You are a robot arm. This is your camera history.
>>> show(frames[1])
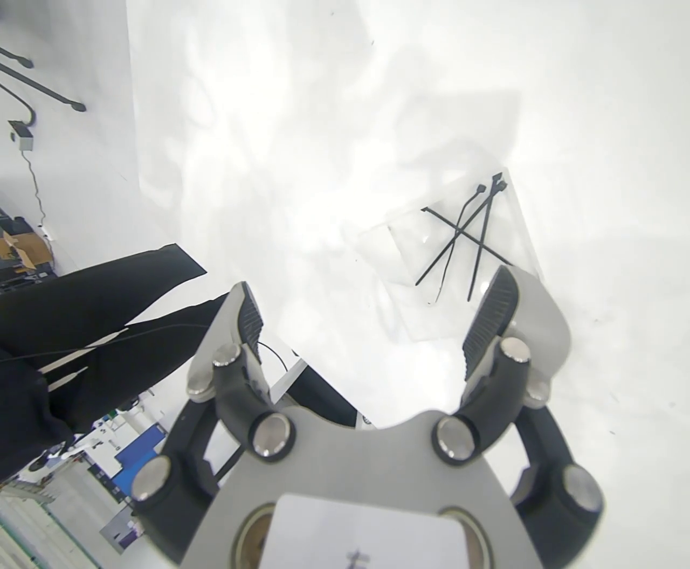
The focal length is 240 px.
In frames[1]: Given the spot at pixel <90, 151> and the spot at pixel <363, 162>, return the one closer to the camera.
spot at pixel <363, 162>
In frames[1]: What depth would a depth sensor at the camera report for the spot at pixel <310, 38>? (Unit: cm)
16.2
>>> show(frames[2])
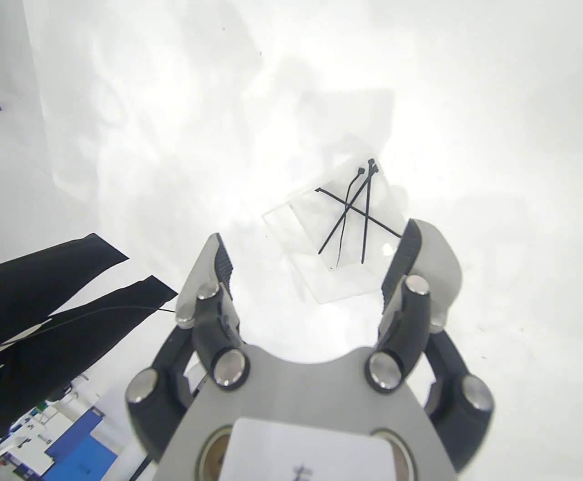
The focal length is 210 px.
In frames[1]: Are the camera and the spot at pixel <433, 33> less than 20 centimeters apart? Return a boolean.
true
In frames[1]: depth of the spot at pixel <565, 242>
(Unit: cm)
14.8
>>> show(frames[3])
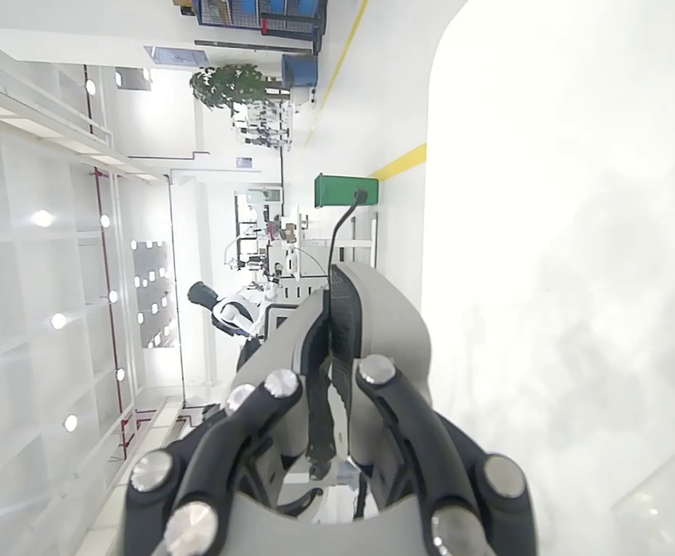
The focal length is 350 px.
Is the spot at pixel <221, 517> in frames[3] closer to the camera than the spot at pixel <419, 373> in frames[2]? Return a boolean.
true
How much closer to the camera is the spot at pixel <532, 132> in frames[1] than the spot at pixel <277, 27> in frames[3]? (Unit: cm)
404.7
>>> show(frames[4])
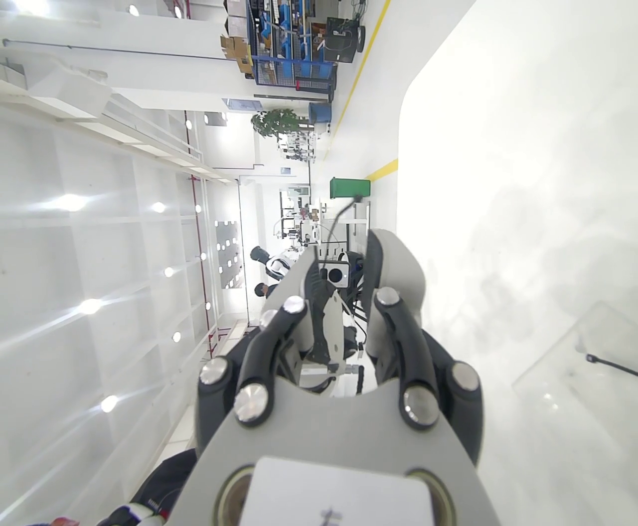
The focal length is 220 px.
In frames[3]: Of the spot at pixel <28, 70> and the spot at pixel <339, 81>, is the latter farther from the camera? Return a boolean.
false
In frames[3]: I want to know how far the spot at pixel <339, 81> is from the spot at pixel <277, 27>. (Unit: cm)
130.1
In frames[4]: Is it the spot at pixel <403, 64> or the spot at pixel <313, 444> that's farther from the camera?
spot at pixel <403, 64>
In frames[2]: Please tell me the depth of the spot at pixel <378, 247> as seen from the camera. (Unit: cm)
18.0
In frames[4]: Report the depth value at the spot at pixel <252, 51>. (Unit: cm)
352.5
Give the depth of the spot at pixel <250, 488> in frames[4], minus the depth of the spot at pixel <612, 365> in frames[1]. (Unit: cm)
-12.0
